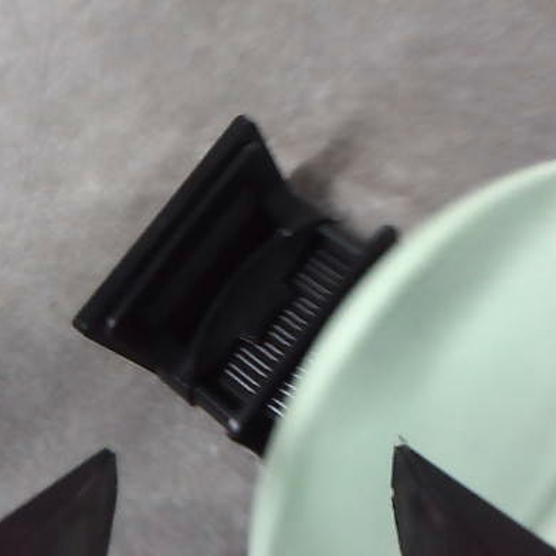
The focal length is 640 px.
side shift to align with the green plate at (495, 403): 8.3 cm to the right
distance from fingertips to the rack at (197, 302): 18.3 cm
range to the green plate at (495, 403): 21.9 cm
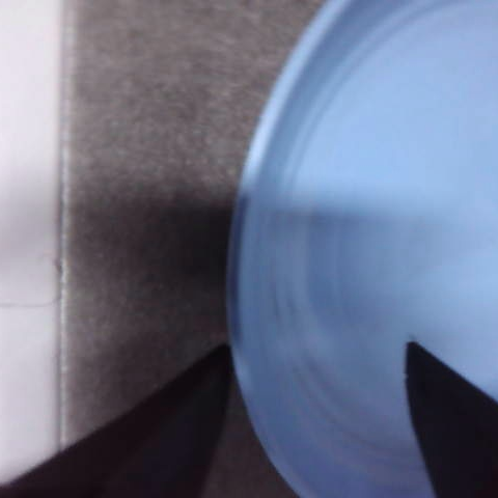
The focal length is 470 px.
side shift to align with the blurred blue plate at (444, 206): 3.9 cm to the right
range to the blurred blue plate at (444, 206): 14.7 cm
